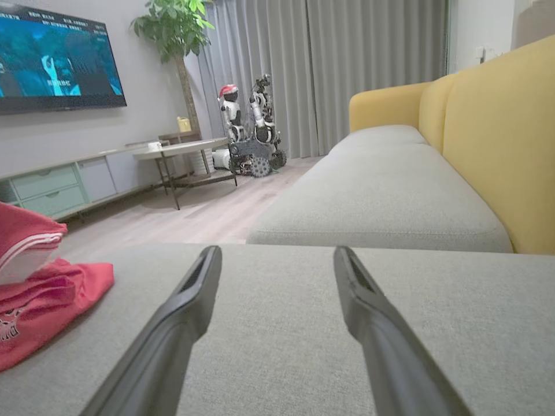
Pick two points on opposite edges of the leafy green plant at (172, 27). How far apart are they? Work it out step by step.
Actual span ≈ 72.6 cm
Edge pixels: (138, 35), (206, 20)
Span in pixels = √((206 − 138)² + (35 − 20)²) = 70 px
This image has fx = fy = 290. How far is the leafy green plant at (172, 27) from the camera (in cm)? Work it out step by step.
Distance from the camera = focal length × actual span / span in pixels = 290 × 72.6 / 70 = 300.8 cm
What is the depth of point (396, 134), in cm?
187.3
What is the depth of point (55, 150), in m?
2.196
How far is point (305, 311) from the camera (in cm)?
30.9
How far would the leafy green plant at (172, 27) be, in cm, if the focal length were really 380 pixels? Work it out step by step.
Distance from the camera = focal length × actual span / span in pixels = 380 × 72.6 / 70 = 394.1 cm
